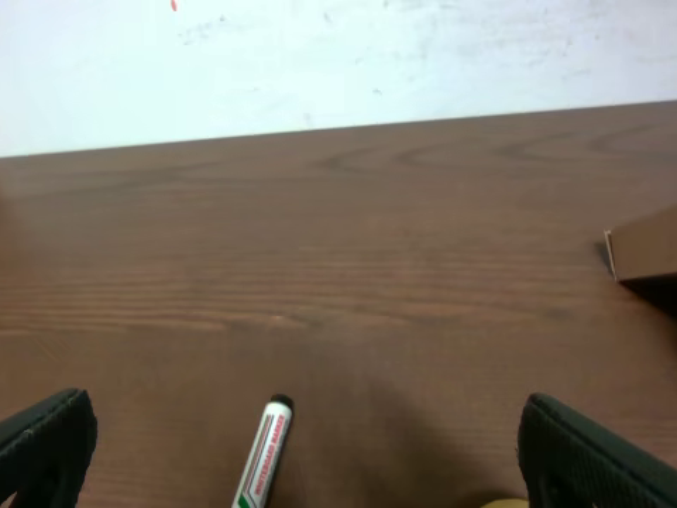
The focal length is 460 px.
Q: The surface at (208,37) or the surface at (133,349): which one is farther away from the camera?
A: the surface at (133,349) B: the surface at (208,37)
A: B
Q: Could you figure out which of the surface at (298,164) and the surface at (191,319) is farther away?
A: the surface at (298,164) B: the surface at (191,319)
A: A
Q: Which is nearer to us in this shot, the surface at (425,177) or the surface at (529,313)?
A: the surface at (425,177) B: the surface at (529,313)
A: B
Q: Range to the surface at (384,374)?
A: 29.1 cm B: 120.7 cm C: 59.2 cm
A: A
